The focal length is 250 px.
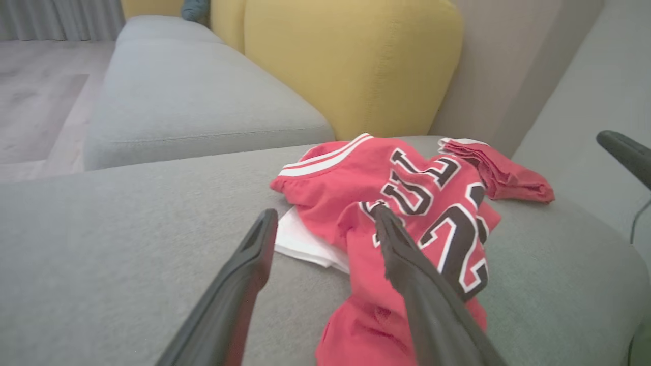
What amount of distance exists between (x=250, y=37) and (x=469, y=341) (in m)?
1.50

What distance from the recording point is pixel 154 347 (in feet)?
0.54

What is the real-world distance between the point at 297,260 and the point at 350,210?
0.07 meters

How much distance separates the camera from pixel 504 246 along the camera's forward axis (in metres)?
0.32

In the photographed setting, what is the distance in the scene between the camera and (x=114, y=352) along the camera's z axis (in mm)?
159

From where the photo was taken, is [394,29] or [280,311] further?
[394,29]

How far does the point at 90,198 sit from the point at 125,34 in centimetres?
153.7

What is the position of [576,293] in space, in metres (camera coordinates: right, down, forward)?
(0.303, 0.120, 0.284)

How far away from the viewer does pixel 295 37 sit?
86.9cm

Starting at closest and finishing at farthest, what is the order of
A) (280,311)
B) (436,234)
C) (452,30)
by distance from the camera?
(436,234), (280,311), (452,30)

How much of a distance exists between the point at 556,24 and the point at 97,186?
0.92m

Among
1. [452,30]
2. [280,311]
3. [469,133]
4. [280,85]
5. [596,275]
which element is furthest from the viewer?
[280,85]

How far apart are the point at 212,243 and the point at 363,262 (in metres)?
0.15

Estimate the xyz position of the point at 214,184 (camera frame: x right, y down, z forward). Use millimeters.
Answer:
(-142, -12, 318)

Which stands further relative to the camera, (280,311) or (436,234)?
(280,311)

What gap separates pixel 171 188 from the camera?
0.981 feet

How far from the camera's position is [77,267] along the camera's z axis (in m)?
0.20

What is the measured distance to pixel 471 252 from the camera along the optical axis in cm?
15.3

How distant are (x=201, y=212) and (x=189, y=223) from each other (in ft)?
0.06

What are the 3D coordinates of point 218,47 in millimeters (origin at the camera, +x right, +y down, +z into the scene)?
(-529, -730, 1205)

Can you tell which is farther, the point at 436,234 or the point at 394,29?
the point at 394,29

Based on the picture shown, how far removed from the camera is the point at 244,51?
1.41 meters

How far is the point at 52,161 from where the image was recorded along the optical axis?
86.3cm
